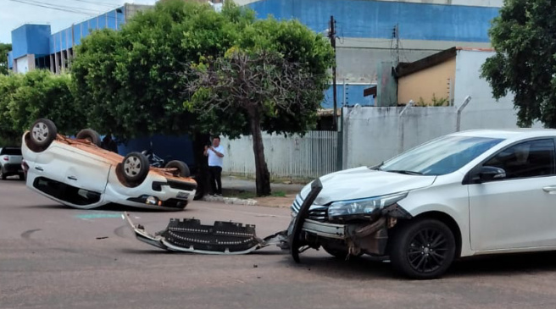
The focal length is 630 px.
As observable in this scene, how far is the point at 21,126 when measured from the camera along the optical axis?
3226 cm

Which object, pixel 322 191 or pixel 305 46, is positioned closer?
pixel 322 191

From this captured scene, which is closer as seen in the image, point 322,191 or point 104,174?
point 322,191

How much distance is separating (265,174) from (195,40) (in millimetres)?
4422

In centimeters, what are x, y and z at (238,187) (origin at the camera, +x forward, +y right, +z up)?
(2357, -146, -123)

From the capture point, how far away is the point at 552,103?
15483 mm

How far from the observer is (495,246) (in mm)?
6786

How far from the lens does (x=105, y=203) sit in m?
14.1

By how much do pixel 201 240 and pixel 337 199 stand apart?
2362 millimetres

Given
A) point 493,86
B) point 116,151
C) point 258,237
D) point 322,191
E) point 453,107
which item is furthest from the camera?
point 116,151

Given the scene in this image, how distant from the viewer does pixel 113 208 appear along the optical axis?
14867 mm

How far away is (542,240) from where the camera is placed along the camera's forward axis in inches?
274

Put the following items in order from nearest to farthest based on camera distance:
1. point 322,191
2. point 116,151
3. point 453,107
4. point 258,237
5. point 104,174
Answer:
point 322,191
point 258,237
point 104,174
point 453,107
point 116,151

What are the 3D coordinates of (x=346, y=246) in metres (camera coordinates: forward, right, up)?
(6.78, 0.74, -1.00)

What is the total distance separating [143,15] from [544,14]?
11.8 metres

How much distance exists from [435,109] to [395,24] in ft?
56.1

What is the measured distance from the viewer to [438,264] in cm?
669

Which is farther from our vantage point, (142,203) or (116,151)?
(116,151)

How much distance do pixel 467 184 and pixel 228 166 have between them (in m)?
26.1

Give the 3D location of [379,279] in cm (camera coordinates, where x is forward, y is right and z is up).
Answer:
(679, 110, -137)

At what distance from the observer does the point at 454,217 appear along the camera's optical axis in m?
6.59

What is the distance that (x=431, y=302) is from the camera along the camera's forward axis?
5.87 m

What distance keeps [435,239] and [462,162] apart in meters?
0.95
